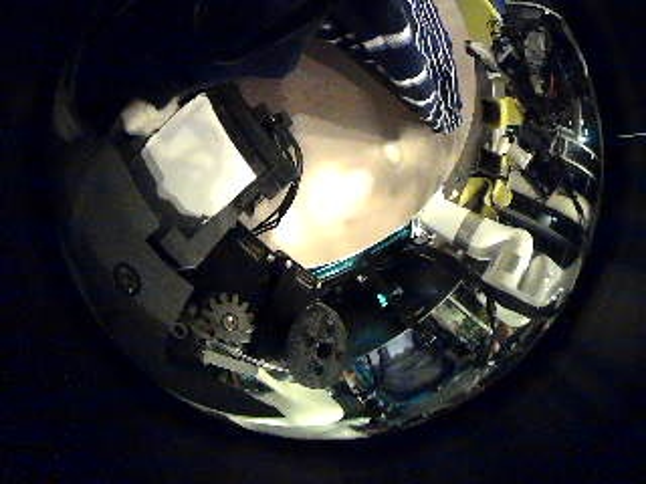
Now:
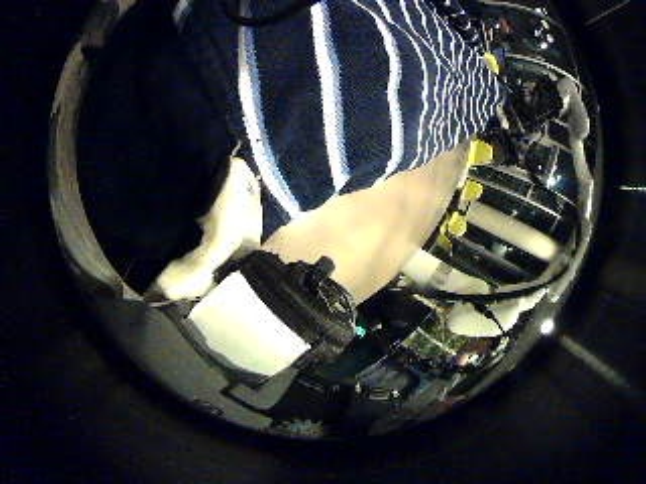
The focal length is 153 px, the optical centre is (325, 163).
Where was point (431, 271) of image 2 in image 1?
[457, 222]
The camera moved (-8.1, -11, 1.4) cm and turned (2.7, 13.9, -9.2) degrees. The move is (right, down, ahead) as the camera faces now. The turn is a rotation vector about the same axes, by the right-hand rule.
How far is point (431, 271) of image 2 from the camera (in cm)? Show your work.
Match in image 1: (457, 222)
Lens distortion: too large to triangulate
Depth ≈ 30.3 cm
